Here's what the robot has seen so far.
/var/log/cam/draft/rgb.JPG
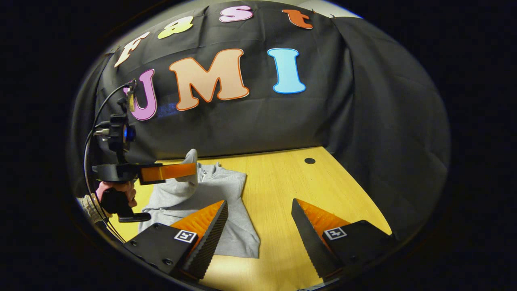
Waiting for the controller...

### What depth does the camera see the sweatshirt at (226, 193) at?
~43.5 centimetres

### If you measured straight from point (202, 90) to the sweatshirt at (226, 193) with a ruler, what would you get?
~54.2 centimetres

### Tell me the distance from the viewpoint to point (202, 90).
~53.3 centimetres

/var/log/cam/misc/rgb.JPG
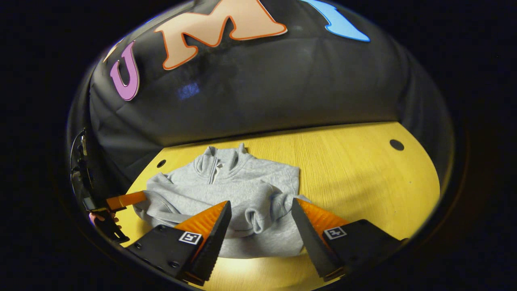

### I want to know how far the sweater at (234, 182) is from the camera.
~27.5 centimetres

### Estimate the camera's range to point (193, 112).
~38.3 centimetres

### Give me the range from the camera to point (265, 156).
~33.2 centimetres

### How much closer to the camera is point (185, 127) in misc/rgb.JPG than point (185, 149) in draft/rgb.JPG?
24.1 centimetres

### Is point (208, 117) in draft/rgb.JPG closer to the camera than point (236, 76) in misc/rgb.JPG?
no

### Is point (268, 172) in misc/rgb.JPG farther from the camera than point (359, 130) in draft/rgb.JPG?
no

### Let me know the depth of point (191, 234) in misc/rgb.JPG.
~6.2 centimetres

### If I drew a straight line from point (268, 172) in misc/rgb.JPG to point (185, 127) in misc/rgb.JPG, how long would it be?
~36.9 centimetres

